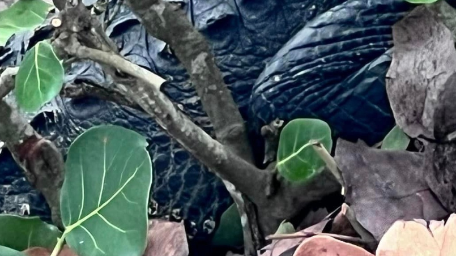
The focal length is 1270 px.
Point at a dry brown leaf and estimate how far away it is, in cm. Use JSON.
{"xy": [419, 69], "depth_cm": 130.8}
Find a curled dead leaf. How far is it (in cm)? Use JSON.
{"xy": [437, 248], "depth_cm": 109.7}
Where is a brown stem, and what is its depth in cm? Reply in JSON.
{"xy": [168, 29], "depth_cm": 134.7}
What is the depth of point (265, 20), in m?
1.601
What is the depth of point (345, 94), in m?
1.455
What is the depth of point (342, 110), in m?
1.457
